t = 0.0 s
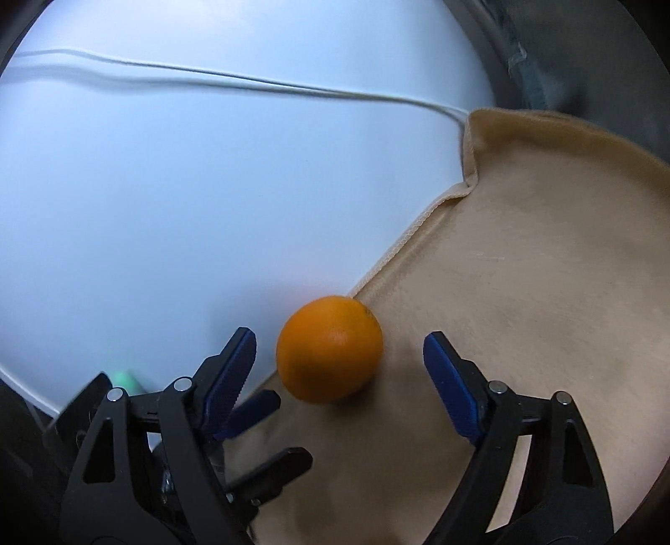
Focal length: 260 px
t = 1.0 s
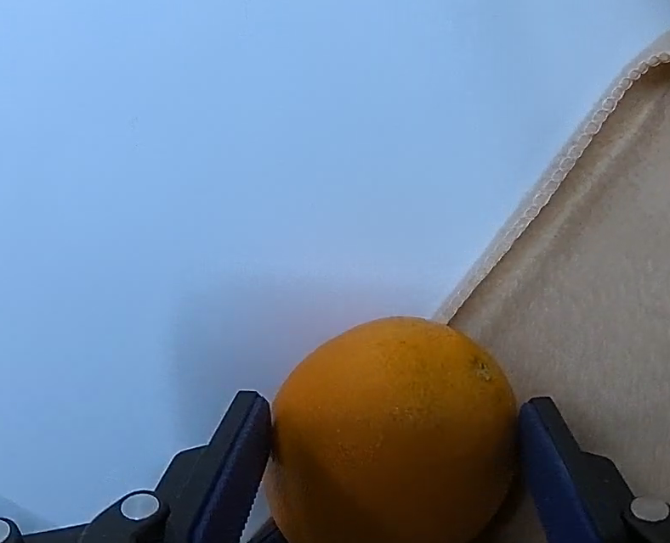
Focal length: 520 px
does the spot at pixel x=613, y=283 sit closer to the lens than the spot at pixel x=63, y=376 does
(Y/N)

Y

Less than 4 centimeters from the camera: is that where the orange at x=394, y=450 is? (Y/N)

N

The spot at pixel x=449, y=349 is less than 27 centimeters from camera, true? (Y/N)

Y

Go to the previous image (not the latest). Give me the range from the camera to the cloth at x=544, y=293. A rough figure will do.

roughly 10 centimeters

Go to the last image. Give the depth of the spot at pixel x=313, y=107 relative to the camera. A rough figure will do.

roughly 11 centimeters

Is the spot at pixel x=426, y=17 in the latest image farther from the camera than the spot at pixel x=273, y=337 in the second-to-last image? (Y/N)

N

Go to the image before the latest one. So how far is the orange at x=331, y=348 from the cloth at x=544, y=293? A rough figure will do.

roughly 12 centimeters

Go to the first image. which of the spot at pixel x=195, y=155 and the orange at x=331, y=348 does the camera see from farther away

the orange at x=331, y=348

